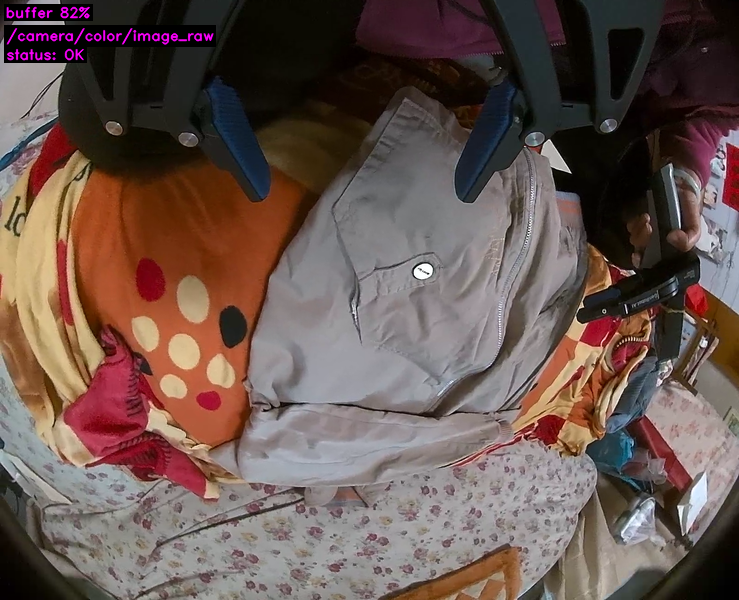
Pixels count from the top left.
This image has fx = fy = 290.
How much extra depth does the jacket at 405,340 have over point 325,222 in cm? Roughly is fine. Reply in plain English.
The extra depth of the jacket at 405,340 over point 325,222 is 7 cm.
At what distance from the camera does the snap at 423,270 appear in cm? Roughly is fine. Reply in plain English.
The camera sees the snap at 423,270 at a depth of 21 cm.
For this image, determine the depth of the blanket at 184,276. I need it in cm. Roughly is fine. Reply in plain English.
In this image, the depth of the blanket at 184,276 is roughly 18 cm.
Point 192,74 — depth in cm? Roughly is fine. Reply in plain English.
The camera sees point 192,74 at a depth of 5 cm.
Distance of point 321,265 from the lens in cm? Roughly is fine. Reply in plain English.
The depth of point 321,265 is 19 cm.
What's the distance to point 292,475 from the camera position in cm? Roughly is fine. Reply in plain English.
Point 292,475 has a depth from the camera of 29 cm.
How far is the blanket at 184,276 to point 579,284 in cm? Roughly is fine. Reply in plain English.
The straight-line distance between the blanket at 184,276 and point 579,284 is 45 cm.
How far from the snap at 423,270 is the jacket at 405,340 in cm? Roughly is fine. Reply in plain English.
A straight line from the jacket at 405,340 to the snap at 423,270 would be 7 cm long.
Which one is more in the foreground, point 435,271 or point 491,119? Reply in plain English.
Comparing point 435,271 with point 491,119, the nearer to the camera is point 491,119.
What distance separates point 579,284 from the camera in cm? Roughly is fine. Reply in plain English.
Judging by eye, point 579,284 is 31 cm from the camera.
